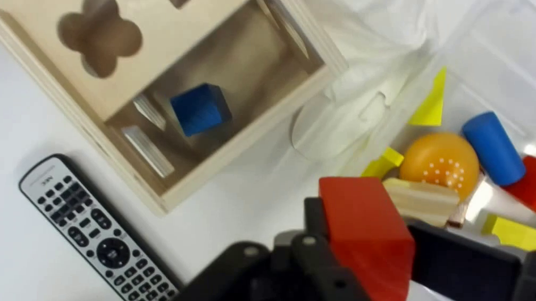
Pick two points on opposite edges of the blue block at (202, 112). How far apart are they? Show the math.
Actual size ≈ 3.1 cm
Edge pixels: (192, 89), (210, 129)
Size in the image = √((210 - 192)² + (129 - 89)²) = 44 px
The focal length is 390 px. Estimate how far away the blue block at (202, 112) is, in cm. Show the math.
Distance = focal length × actual size / size in the image = 390 × 3.1 / 44 = 27.5 cm
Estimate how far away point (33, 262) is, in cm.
37.8
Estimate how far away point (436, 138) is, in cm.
30.4
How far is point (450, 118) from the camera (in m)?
0.336
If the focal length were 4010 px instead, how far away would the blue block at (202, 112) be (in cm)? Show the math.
Distance = focal length × actual size / size in the image = 4010 × 3.1 / 44 = 282.5 cm
